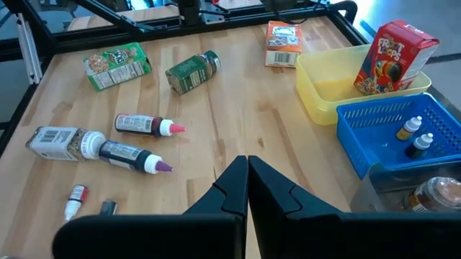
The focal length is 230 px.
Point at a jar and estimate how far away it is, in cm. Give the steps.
Position in the image: (60, 143)
Edge pixels: (27, 142), (100, 145)
Span in pixels = √((100 − 27)² + (145 − 142)²) = 73 px
Actual span ≈ 11.6 cm
Depth = focal length × actual span / span in pixels = 230 × 11.6 / 73 = 36.5 cm
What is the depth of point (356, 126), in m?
0.390
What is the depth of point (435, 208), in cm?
27.0
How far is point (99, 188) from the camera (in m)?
0.355
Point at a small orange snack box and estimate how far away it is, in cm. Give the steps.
Position in the image: (284, 47)
Edge pixels: (266, 43), (301, 44)
Span in pixels = √((301 − 266)² + (44 − 43)²) = 35 px
Actual span ≈ 7.1 cm
Depth = focal length × actual span / span in pixels = 230 × 7.1 / 35 = 46.7 cm
